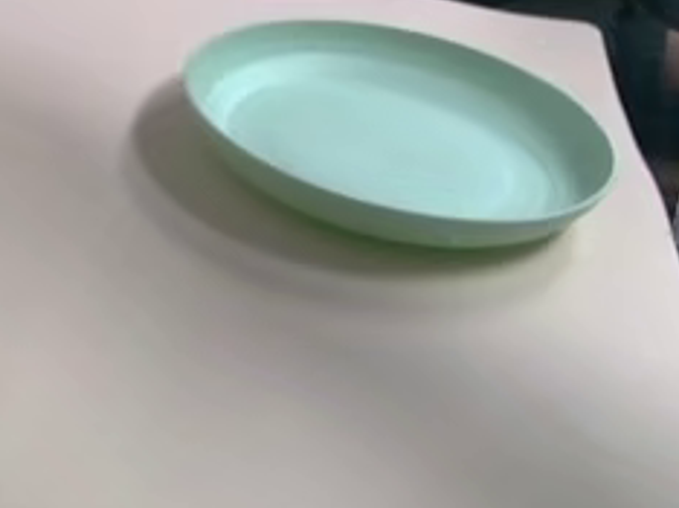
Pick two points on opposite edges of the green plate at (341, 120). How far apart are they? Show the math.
Physical span ≈ 18.3 cm
Edges: (186, 82), (608, 188)
Span in the image = √((608 - 186)² + (188 - 82)²) = 435 px
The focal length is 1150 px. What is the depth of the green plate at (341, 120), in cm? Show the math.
Distance = focal length × physical span / span in the image = 1150 × 18.3 / 435 = 48.4 cm
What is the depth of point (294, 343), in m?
0.372
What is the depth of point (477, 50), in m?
0.584
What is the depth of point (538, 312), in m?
0.405
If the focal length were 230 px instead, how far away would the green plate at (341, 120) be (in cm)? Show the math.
Distance = focal length × physical span / span in the image = 230 × 18.3 / 435 = 9.7 cm
